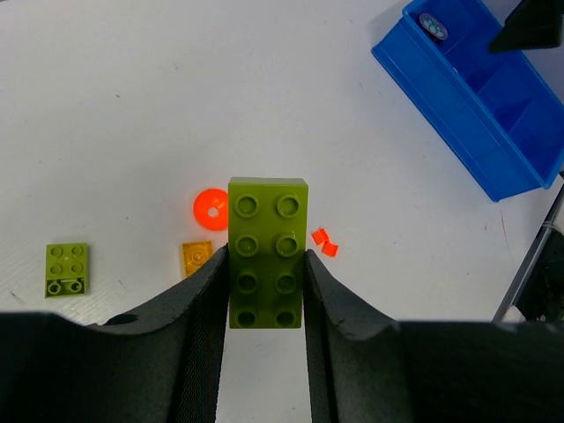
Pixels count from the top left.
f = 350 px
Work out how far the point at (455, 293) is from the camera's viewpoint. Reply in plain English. The camera is 49.7 centimeters from the point at (455, 293).
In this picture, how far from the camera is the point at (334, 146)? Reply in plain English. The point at (334, 146) sits about 48.2 centimeters away.
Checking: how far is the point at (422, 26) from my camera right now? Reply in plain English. Estimated at 58.0 centimeters.
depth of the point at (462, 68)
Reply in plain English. Maybe 64.7 centimeters.
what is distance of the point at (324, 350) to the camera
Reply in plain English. Somewhere near 7.2 centimeters.
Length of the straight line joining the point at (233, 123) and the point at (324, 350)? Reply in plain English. 39.0 centimeters or so.
